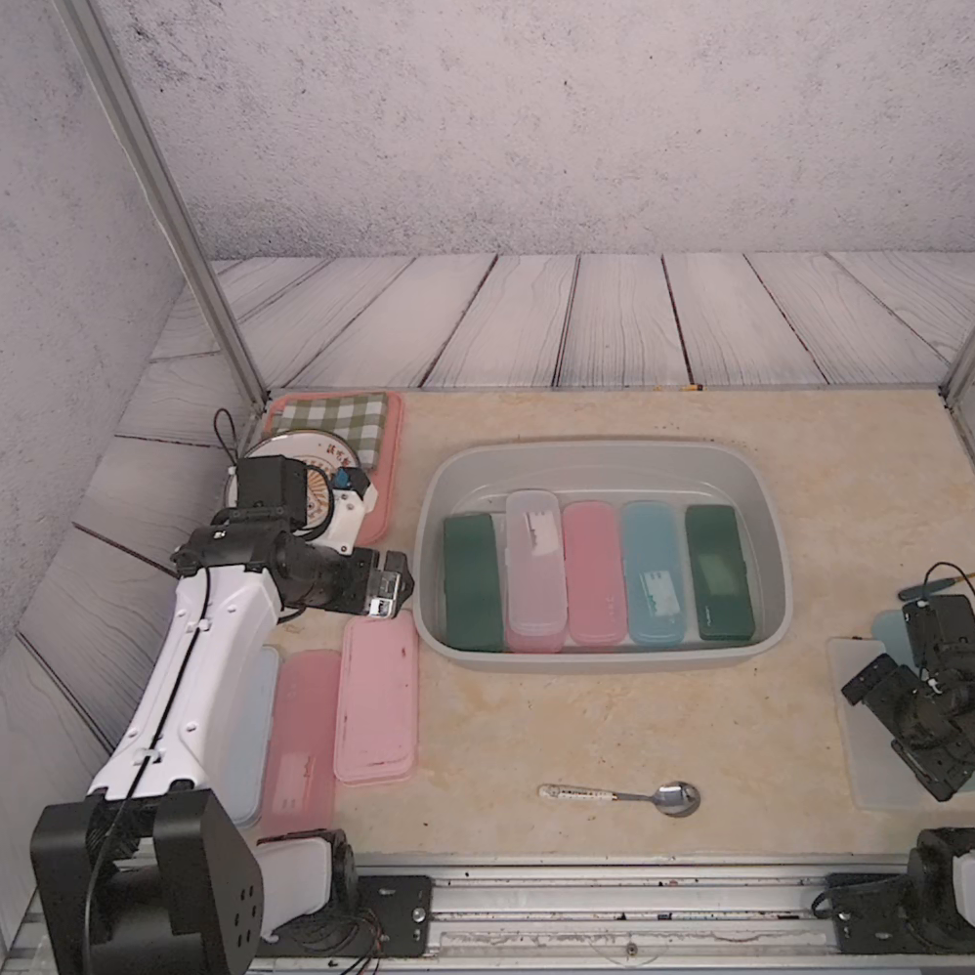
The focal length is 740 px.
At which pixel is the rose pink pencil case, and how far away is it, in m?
(298, 780), 0.824 m
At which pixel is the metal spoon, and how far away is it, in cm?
(677, 798), 80.2 cm
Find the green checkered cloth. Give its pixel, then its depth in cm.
(360, 421), 117.5 cm
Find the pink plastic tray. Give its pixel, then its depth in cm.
(394, 405), 120.8 cm
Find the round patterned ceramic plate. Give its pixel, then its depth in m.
(318, 452), 1.121 m
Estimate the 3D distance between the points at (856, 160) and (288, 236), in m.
0.786
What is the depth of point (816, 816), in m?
0.813
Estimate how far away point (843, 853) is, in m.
0.791
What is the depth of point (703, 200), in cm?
101.6
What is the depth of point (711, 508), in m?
1.060
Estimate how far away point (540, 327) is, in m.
1.173
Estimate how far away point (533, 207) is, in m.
1.025
